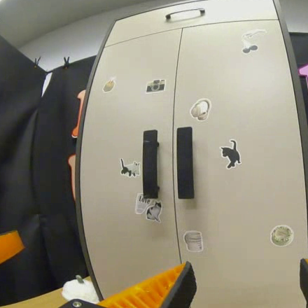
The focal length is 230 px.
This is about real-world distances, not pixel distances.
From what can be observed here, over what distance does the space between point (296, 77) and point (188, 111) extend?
9.74 inches

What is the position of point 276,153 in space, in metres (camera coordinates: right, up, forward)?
(0.226, 0.001, 0.370)

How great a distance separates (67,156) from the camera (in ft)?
3.588

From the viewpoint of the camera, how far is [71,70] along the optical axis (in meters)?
1.273

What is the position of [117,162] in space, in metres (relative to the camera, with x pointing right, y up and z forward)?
(-0.086, -0.022, 0.524)

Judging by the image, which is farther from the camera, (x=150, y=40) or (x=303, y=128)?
(x=150, y=40)

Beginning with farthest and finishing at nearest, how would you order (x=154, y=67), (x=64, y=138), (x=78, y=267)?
(x=64, y=138) > (x=78, y=267) > (x=154, y=67)

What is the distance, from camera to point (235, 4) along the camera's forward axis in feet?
1.630

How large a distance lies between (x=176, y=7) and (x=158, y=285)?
0.766m

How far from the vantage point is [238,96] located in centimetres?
42.4

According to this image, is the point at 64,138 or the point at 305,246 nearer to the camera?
the point at 305,246

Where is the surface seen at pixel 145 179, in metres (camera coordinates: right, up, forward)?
(-0.019, -0.057, 0.453)

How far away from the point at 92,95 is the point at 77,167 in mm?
222

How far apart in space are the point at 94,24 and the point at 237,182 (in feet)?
7.850

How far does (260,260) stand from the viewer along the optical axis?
1.144ft

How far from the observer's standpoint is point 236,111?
16.53 inches

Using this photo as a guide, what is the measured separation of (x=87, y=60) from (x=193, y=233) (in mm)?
1284

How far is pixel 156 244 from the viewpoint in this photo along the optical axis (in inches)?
17.78

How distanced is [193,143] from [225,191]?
0.417 feet

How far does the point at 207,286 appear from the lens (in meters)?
0.387

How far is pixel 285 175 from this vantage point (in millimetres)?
356

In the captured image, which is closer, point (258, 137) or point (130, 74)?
point (258, 137)

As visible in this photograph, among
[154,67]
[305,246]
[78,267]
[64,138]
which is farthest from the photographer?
[64,138]
